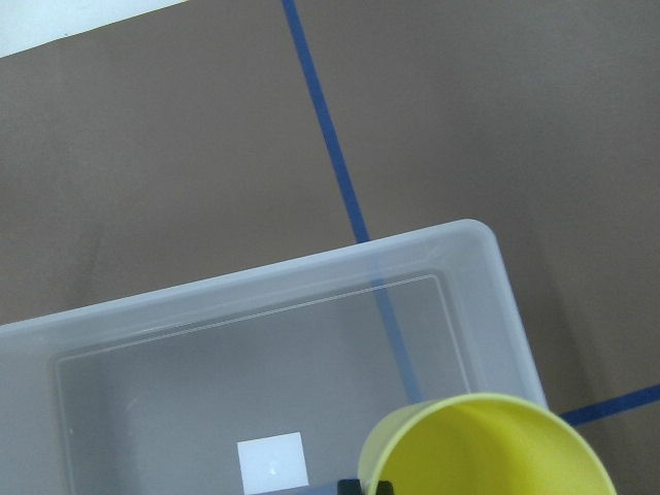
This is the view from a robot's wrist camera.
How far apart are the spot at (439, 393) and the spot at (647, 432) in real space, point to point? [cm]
The distance is about 14.0 cm.

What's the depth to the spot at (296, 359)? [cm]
It's 34.2 cm away.

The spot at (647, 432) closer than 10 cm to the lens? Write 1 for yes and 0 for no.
0

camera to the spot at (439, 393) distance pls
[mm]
333 mm.

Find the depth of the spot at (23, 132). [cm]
About 38.8 cm from the camera.

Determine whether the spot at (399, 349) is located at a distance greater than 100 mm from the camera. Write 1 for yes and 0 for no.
1

